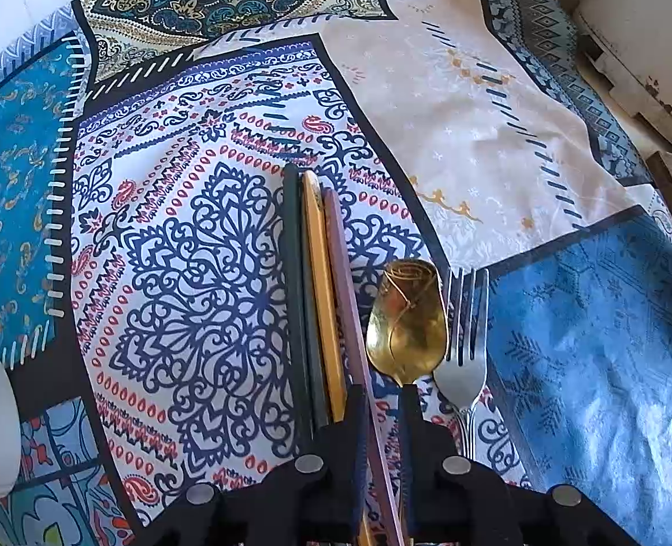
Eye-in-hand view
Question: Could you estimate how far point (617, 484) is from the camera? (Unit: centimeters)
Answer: 12.2

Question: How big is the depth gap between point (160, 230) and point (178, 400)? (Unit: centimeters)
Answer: 2.5

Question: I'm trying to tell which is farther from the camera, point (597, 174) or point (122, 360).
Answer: point (597, 174)

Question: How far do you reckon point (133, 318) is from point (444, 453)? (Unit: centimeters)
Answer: 13.5

